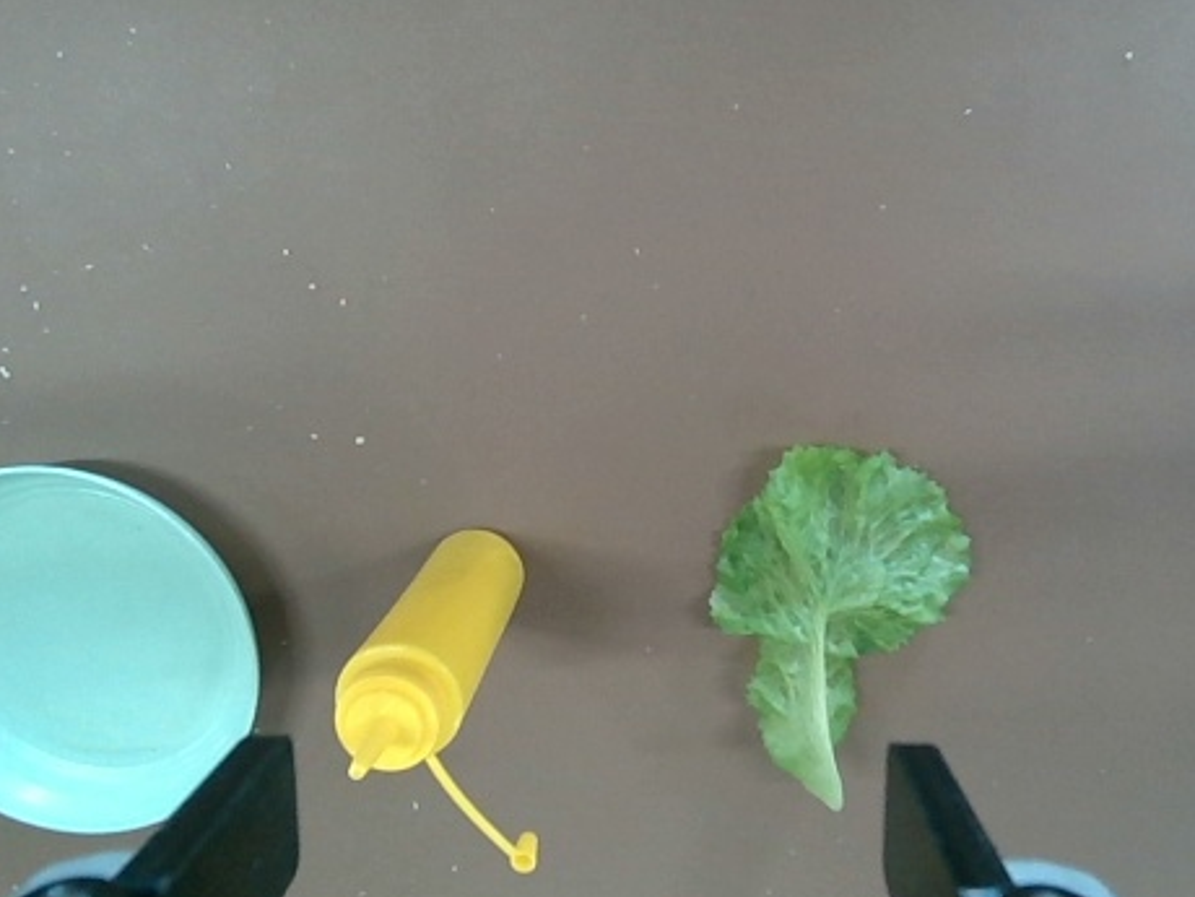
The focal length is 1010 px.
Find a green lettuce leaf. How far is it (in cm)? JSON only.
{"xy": [848, 557], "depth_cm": 47.3}
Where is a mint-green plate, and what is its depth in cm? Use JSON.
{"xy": [63, 643], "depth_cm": 51.7}
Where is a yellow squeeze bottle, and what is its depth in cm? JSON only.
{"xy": [409, 682], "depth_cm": 35.2}
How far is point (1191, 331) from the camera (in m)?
0.459
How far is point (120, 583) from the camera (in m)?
0.505
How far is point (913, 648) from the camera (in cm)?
50.1
